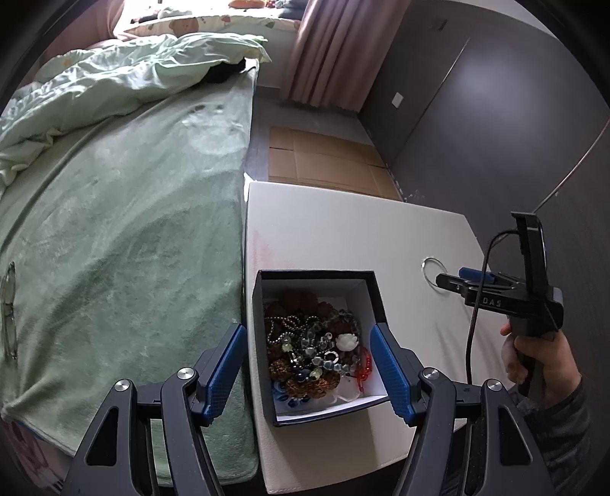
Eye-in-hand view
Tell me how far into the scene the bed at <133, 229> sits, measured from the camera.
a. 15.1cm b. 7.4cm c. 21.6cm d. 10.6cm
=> c
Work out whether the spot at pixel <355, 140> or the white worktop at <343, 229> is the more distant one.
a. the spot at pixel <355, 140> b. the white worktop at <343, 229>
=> a
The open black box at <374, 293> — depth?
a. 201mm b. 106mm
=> a
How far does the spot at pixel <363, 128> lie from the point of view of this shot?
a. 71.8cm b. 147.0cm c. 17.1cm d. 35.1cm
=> b
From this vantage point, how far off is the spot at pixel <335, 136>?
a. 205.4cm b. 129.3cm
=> b
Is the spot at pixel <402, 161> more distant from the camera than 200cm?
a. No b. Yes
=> a
